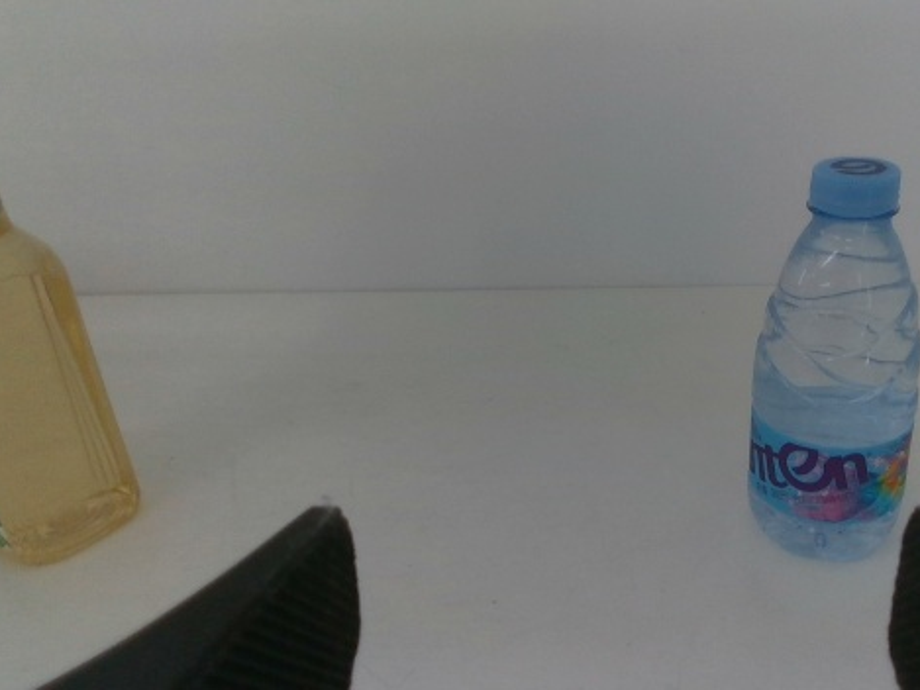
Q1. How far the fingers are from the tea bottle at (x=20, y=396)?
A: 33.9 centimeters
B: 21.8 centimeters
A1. A

